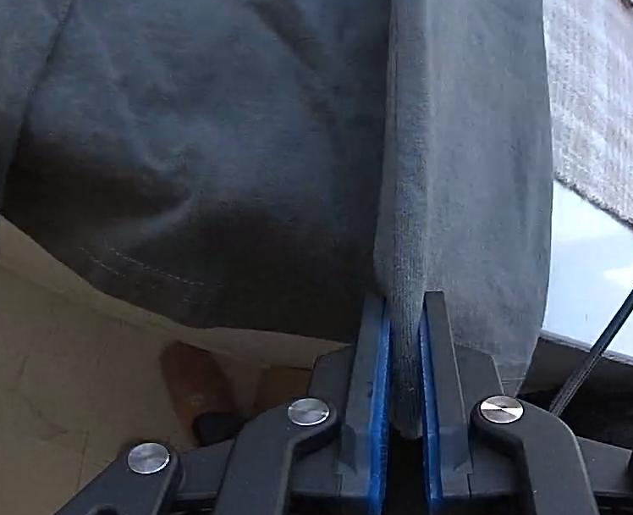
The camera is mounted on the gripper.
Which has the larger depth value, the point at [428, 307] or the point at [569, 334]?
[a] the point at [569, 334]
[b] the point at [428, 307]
[a]
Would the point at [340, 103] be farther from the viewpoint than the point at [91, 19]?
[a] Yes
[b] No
[a]
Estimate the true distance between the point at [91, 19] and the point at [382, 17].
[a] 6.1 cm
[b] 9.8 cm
[b]
